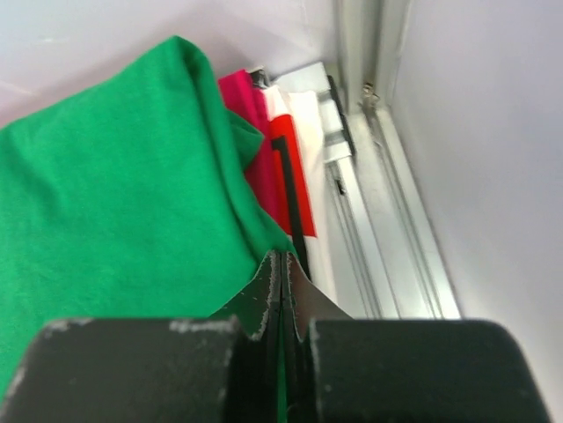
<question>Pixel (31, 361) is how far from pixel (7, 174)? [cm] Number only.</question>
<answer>17.7</answer>
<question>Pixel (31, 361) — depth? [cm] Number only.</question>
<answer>3.2</answer>
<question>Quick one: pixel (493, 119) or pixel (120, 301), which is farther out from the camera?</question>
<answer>pixel (120, 301)</answer>
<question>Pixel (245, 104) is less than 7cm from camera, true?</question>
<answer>no</answer>
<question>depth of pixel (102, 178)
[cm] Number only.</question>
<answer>15.8</answer>
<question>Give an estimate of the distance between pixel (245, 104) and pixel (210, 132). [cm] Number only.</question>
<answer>3.2</answer>
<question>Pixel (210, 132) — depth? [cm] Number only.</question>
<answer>15.6</answer>
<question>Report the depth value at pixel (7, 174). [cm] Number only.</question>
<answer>16.5</answer>
